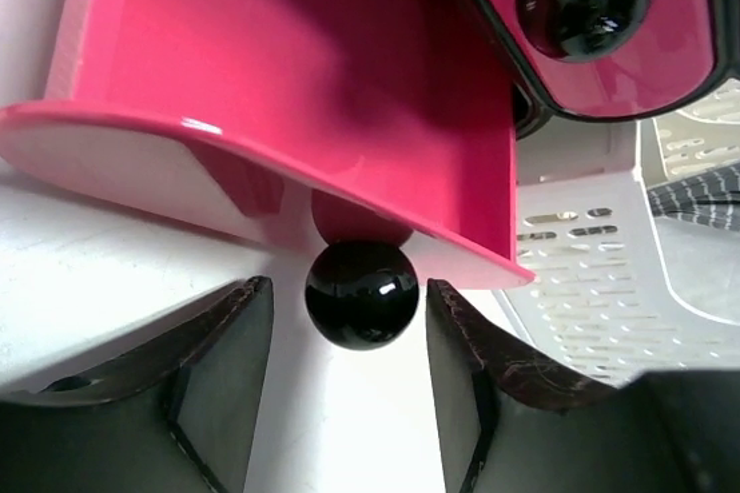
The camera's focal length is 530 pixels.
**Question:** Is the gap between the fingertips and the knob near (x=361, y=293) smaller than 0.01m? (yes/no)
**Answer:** No.

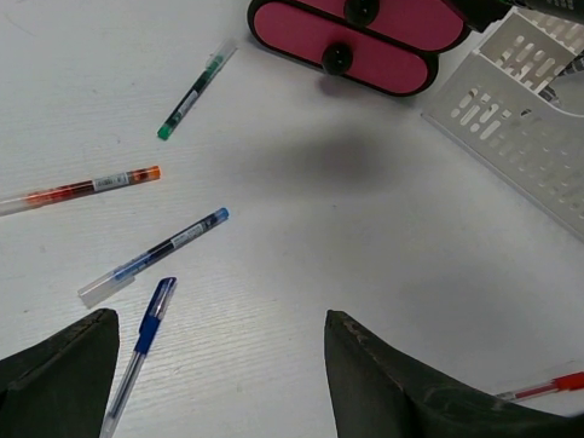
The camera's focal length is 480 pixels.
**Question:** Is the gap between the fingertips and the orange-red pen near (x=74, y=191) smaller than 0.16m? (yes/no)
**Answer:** No.

